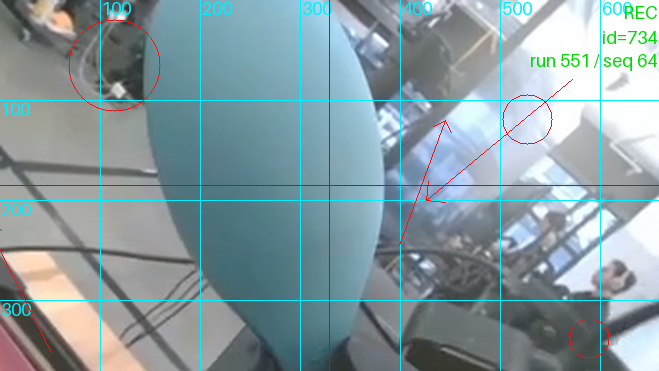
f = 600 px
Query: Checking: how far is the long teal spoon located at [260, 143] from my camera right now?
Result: ~0.08 metres.
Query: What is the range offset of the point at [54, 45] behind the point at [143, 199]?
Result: ~0.67 metres.
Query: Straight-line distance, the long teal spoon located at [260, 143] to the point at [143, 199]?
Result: ~3.41 metres.
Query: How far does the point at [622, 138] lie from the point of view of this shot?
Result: ~4.49 metres.
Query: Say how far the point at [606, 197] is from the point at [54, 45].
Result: ~4.00 metres.
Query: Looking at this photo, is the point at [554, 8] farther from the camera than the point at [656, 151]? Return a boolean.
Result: False
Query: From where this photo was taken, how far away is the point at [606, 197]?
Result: ~4.56 metres.
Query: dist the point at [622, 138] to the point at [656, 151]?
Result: ~0.22 metres.
